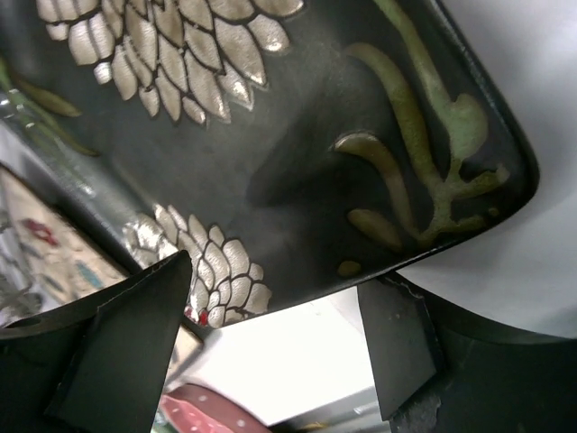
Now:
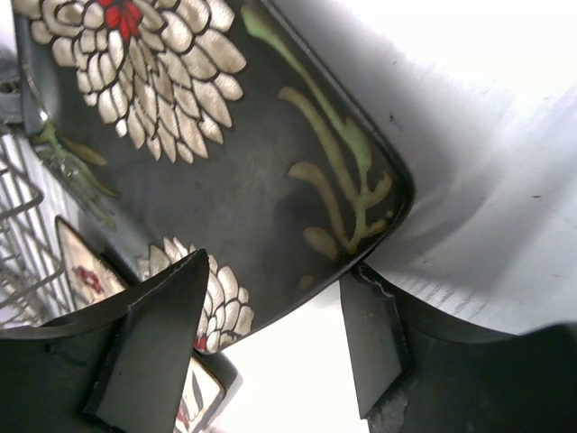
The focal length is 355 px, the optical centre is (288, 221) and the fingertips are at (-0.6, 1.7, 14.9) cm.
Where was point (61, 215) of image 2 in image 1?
[1, 159]
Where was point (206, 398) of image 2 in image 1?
[182, 352]
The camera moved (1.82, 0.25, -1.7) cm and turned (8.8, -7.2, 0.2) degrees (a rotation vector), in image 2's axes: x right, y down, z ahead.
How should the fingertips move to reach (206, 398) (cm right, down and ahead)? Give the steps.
In image 1: (182, 352)
Lens distortion: small
Corrected for the turn = (182, 352) rotated by (-8.8, 7.2, -0.2) degrees = (224, 413)
Shift in x = 224 - 206 = 18 px
Pixels from centre = 224 - 288 = -64 px
Depth = (focal length * move right - pixels from centre * move ahead) / shift = (355 * 1.82 - (-64) * (-1.7)) / 18 = (646.1 - 108.8) / 18 = 537.3 / 18 = 29.8 cm
Right of the camera ≈ -7.0 cm
Down from the camera ≈ 15.0 cm
Offset = (right, down, depth) - fingertips = (-7.0, 15.0, 29.8) - (-0.6, 1.7, 14.9) = (-6.4, 13.3, 14.9) cm
If I closed now, would that point be between the fingertips? no
